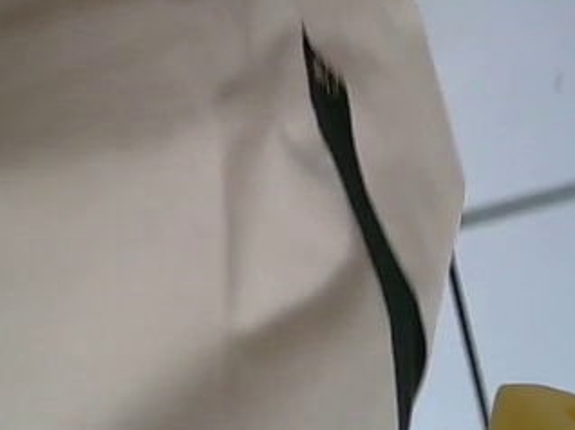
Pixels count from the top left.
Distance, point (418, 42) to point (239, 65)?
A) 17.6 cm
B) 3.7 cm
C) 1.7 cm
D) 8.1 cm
D
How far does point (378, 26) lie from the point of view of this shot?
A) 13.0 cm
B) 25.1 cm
B
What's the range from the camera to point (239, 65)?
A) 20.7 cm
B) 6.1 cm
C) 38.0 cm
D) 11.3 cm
A
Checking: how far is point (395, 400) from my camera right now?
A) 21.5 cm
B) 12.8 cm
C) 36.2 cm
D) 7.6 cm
A
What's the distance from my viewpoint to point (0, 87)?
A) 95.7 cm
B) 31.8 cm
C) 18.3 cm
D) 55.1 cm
C
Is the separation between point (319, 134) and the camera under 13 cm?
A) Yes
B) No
B
